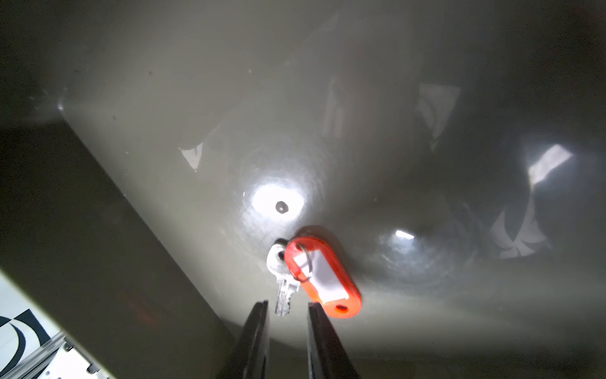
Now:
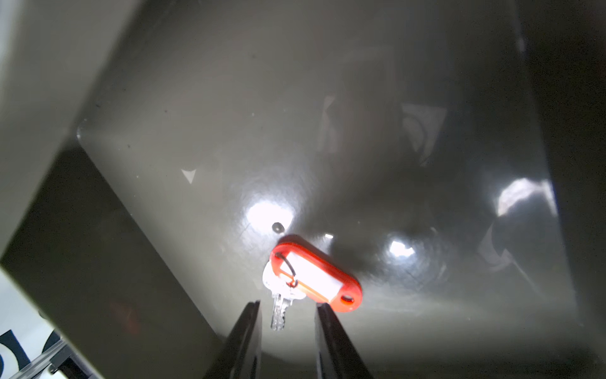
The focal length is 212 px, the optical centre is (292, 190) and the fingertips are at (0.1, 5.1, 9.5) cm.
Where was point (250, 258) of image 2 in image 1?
[252, 240]
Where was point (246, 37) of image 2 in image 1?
out of view
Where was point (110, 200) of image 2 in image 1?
[101, 179]
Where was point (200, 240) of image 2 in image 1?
[199, 221]
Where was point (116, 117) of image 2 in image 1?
[99, 86]
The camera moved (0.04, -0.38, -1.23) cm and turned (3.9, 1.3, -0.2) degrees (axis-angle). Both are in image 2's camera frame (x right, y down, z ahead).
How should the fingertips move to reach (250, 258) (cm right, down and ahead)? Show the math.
In image 1: (252, 240)
Lens distortion: small
Corrected for the turn = (252, 240) rotated by (-3.9, -1.3, 0.2) degrees = (246, 256)
Disparity in x = 246 - 250 = -4 px, too small to triangulate
Depth ≈ 11.6 cm
Right of the camera ≈ -2.3 cm
Down from the camera ≈ 3.4 cm
From the fingertips = (right, down, depth) - fingertips = (-2.3, 3.4, 11.6) - (0.1, 5.1, 9.5) = (-2.4, -1.7, 2.1) cm
Would closing now pinch that exact spot? no
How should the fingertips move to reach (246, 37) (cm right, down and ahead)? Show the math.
In image 1: out of view, so can't triangulate
Depth ≈ 7.6 cm
Right of the camera ≈ -1.6 cm
Down from the camera ≈ -5.1 cm
From the fingertips = (right, down, depth) - fingertips = (-1.6, -5.1, 7.6) - (0.1, 5.1, 9.5) = (-1.7, -10.2, -1.9) cm
Would closing now pinch that exact spot? no
